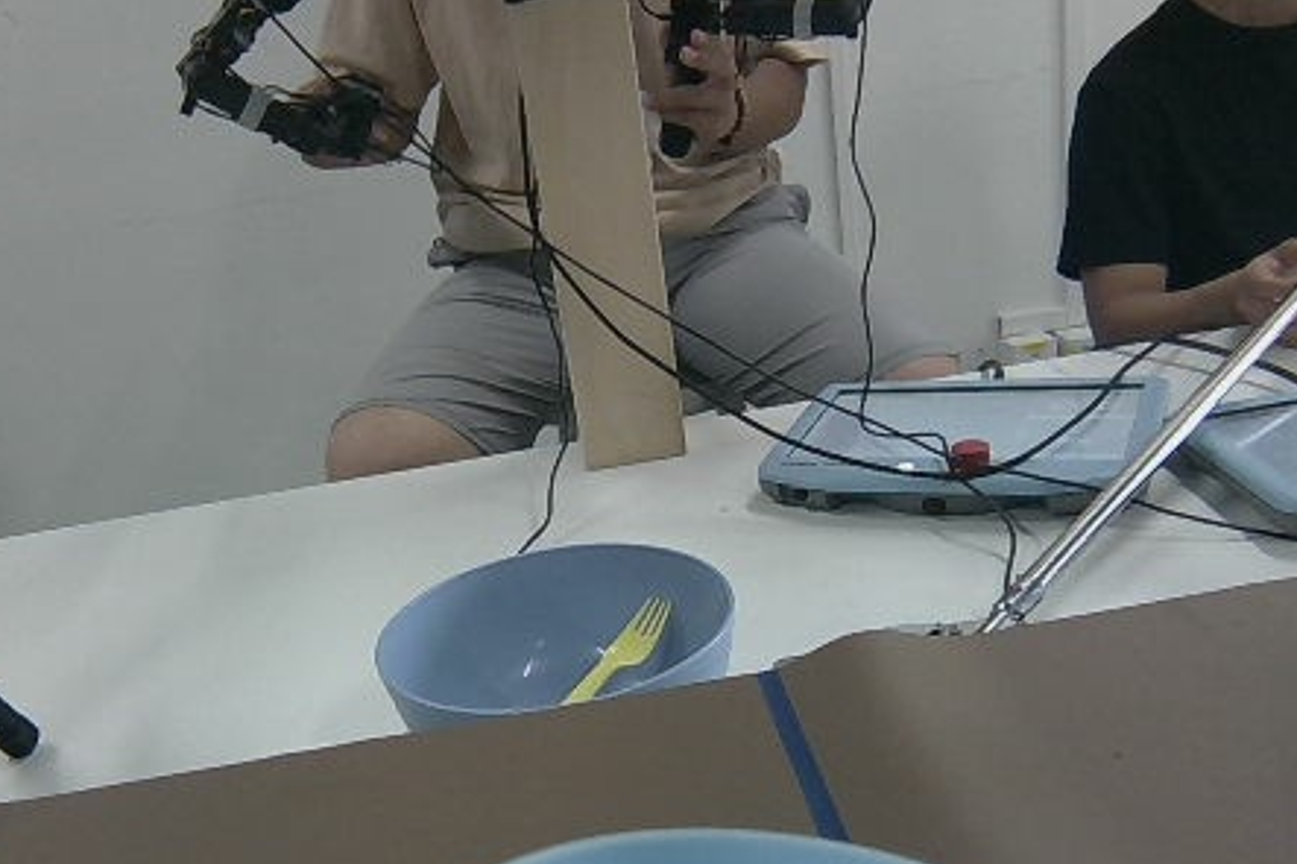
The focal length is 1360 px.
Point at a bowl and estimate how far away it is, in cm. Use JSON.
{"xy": [505, 634], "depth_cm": 80.1}
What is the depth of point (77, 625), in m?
1.066
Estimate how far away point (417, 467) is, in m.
1.317
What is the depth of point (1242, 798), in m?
0.504
